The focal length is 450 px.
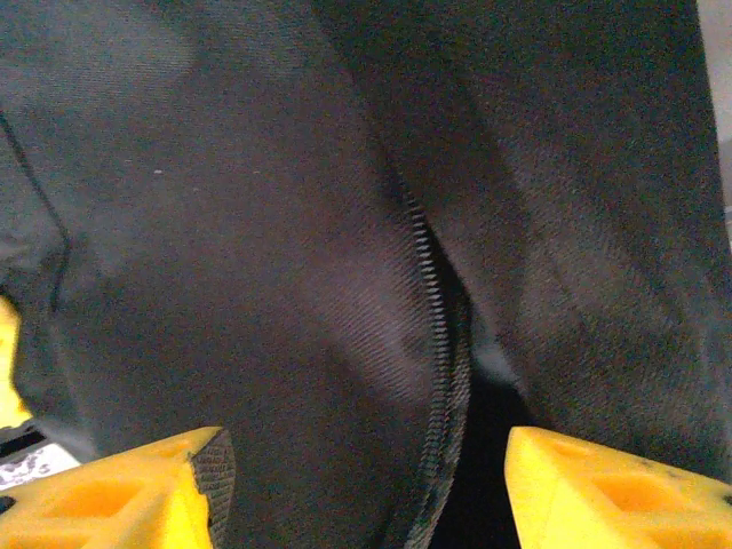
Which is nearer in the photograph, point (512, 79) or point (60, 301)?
point (512, 79)

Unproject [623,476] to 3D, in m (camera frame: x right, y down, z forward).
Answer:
(0.040, 0.031, 0.070)

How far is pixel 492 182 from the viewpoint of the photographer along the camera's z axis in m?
0.089

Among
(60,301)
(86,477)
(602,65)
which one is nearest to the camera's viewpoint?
(86,477)

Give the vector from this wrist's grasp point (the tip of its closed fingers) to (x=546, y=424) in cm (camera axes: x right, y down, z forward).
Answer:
(3.8, -0.4, 0.2)

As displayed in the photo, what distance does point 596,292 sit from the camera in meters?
0.087

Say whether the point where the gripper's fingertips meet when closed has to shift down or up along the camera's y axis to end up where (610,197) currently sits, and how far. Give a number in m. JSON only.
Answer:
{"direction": "up", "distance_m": 0.052}

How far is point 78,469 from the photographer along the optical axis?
2.83 inches

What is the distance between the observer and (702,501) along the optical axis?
6.2 cm

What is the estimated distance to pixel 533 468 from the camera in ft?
0.258

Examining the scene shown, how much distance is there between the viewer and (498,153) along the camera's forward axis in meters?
0.087

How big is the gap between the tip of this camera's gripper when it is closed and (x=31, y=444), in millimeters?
223

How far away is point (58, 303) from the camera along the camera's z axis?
0.194m

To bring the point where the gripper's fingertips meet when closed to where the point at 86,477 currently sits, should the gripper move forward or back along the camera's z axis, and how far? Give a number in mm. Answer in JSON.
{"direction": "back", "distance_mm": 23}

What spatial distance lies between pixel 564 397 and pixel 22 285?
0.228 metres

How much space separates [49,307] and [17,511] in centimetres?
16.8

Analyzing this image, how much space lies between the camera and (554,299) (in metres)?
0.091

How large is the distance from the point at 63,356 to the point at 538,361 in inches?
7.76

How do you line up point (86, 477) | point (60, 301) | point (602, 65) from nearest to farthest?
point (86, 477) → point (602, 65) → point (60, 301)

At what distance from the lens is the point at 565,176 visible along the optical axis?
8.7 cm

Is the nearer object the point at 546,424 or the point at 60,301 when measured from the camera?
the point at 546,424

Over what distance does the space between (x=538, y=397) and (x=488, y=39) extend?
72 mm

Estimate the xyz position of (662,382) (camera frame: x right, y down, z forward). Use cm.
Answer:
(5.8, 2.0, 8.7)

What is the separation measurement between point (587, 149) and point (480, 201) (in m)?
0.023

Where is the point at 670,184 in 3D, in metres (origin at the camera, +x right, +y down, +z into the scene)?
(0.063, -0.020, 0.092)

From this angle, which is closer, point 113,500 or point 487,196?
point 113,500

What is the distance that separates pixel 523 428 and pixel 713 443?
0.036 meters
